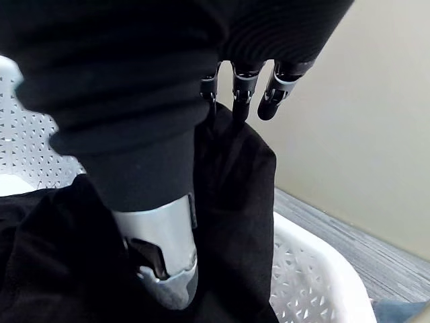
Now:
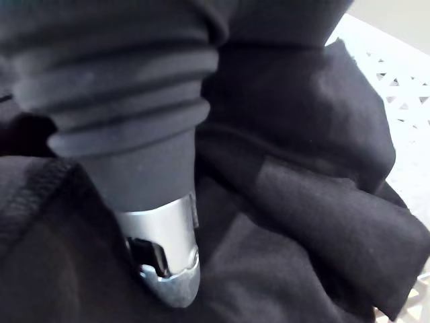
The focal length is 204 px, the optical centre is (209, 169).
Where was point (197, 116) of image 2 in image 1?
on the gripper
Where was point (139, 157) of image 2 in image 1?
moved
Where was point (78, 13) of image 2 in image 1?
on the gripper
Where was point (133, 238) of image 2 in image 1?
on the gripper
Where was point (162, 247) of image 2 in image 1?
moved
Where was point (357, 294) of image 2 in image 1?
out of view
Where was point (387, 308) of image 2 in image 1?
out of view
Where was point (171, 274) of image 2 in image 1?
moved
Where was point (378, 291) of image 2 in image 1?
out of view
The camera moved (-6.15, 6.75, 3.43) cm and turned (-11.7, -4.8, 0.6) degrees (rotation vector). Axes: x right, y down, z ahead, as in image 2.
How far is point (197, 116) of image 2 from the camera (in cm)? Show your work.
Same point in image 1: it moves with the camera, so can't triangulate
Depth by eye ≈ 7.1 cm
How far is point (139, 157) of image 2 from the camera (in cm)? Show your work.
Same point in image 1: it moved, so can't triangulate
Depth by eye ≈ 6.9 cm
